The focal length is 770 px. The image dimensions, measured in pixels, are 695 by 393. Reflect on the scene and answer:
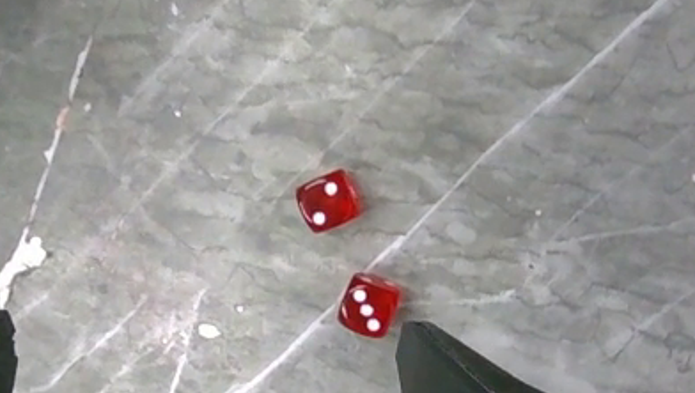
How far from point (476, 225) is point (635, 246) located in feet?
0.163

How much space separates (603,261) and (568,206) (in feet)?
0.070

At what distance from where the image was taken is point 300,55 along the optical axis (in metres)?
0.273

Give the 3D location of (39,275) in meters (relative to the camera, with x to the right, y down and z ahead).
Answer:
(-0.123, 0.031, 0.293)

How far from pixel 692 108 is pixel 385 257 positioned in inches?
4.17

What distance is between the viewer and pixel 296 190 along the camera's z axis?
26.6 cm

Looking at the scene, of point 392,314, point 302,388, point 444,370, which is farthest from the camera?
point 302,388

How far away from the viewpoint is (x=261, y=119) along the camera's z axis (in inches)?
10.88

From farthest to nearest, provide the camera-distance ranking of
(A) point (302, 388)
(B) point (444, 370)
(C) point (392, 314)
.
(A) point (302, 388), (C) point (392, 314), (B) point (444, 370)

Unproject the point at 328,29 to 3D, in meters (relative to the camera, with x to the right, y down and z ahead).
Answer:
(-0.007, -0.058, 0.271)

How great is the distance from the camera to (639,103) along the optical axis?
0.260 metres

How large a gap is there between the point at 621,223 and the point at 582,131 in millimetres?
32

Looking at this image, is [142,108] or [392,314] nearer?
[392,314]

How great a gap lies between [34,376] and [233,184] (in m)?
0.117

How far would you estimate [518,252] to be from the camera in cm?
26.8

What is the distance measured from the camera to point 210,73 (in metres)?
0.277

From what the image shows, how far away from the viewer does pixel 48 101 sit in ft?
0.942

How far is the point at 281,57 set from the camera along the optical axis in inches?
10.77

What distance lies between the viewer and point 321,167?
0.275 metres

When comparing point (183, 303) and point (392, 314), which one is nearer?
point (392, 314)

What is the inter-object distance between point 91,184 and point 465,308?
14.6 centimetres

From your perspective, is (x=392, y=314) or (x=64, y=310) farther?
(x=64, y=310)

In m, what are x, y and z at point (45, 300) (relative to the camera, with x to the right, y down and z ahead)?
(-0.121, 0.041, 0.293)
